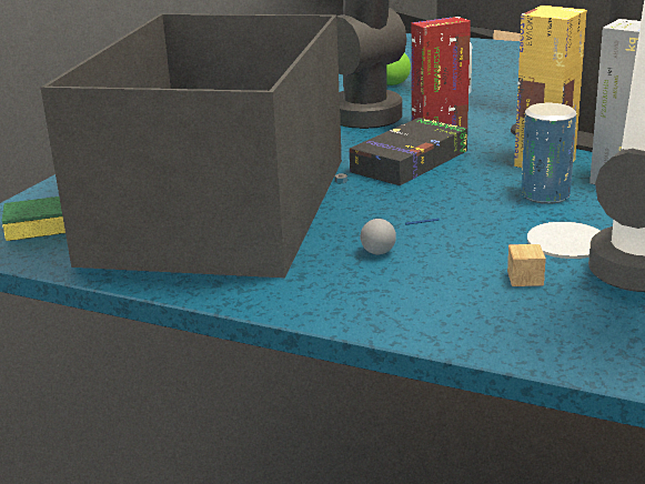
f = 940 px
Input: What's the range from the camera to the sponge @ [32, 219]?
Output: 120.0 centimeters, roughly.
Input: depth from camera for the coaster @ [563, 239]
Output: I'd say 113.4 centimeters.
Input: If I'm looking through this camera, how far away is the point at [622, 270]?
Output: I'd say 101.0 centimeters.
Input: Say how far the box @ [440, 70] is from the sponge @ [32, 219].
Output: ~65.4 centimeters
